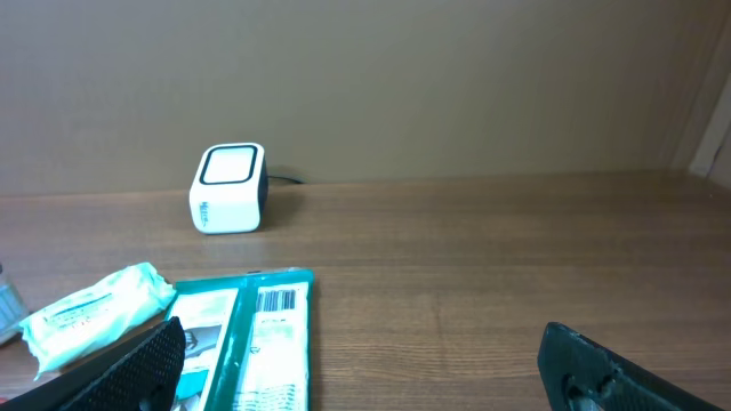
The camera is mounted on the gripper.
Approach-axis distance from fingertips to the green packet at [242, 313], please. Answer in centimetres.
18.9

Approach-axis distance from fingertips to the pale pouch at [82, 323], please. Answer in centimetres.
17.2

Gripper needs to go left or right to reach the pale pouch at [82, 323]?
left

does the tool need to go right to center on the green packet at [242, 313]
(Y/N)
N

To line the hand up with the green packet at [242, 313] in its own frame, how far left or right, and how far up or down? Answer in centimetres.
left: 10.8; down: 15.6

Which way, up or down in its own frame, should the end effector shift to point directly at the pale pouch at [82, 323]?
down

